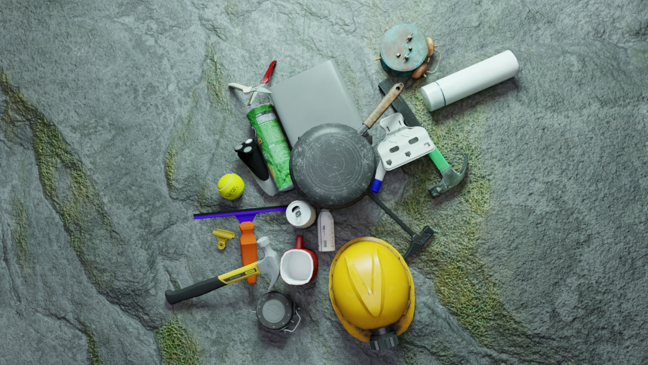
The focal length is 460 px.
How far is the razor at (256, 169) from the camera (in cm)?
117.9
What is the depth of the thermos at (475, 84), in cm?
113.7
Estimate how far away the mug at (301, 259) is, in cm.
111.8
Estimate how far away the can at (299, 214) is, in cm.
111.4
